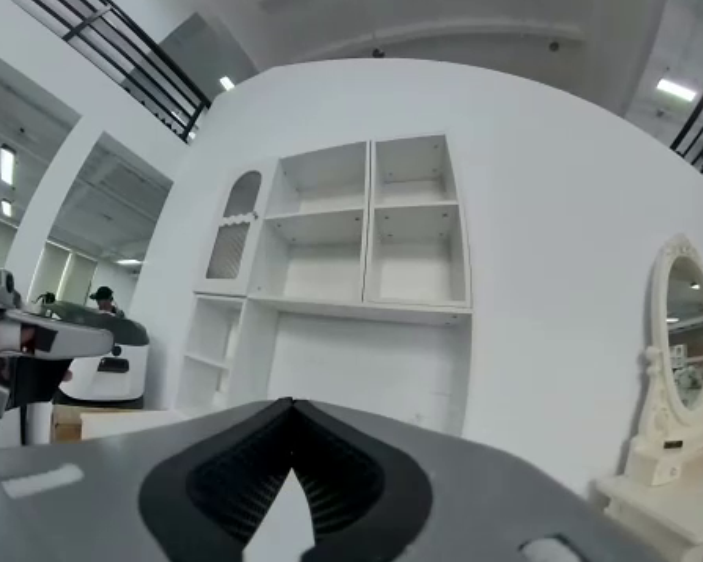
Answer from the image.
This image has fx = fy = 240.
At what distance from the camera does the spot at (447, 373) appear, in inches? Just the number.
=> 29.8
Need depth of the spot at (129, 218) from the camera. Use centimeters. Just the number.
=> 232.5
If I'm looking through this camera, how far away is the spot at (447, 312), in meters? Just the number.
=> 0.597
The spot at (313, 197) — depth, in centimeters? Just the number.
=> 109.5
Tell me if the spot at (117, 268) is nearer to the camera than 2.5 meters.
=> no
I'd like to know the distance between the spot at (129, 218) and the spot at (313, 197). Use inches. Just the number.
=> 123.2
